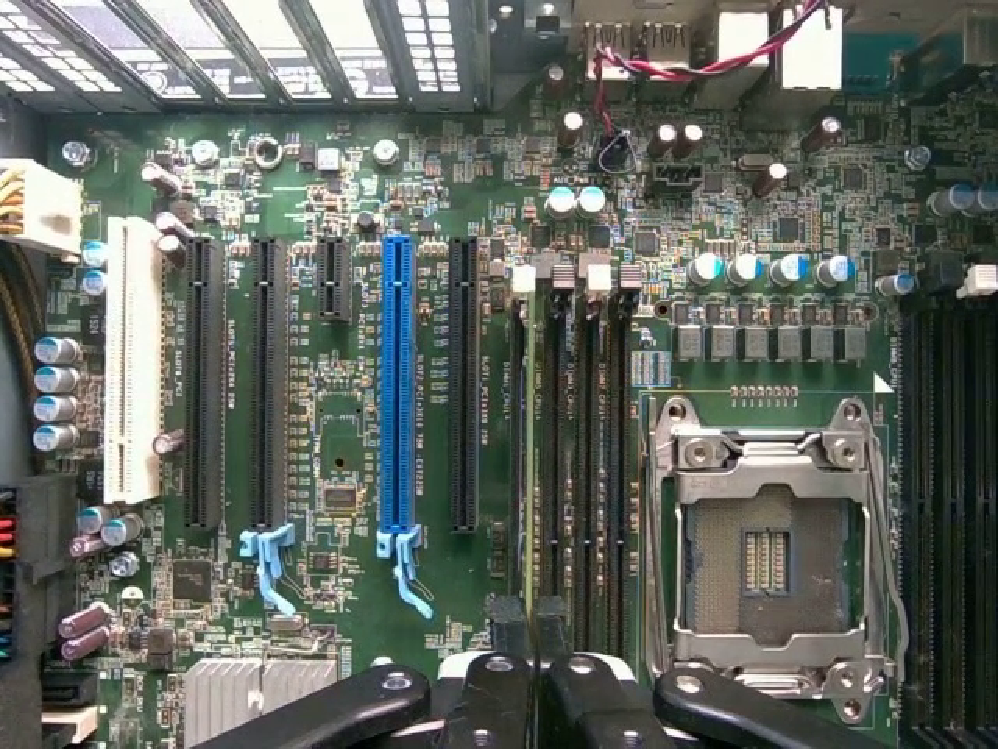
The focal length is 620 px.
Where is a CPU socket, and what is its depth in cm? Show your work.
Location: (785, 570)
Edges: (675, 560), (890, 562)
Size in the image = √((890 − 675)² + (562 − 560)²) = 215 px
Physical size ≈ 6.9 cm
Depth = focal length × physical size ÷ size in the image = 620 × 6.9 ÷ 215 = 19.9 cm
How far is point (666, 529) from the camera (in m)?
0.197
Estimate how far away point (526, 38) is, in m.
0.182
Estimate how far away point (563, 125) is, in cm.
18.9
